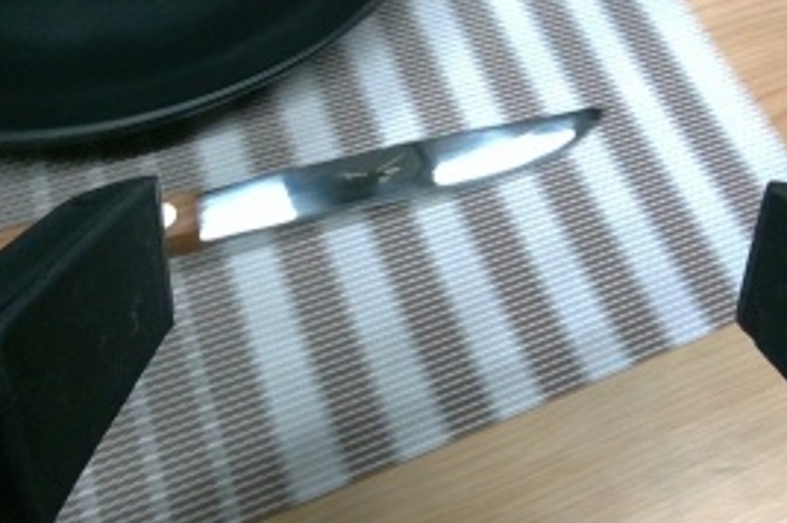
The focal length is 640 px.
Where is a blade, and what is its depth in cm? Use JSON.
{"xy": [394, 174], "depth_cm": 15.9}
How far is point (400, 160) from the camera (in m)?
0.16
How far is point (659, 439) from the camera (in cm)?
13.9
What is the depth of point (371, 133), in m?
0.17
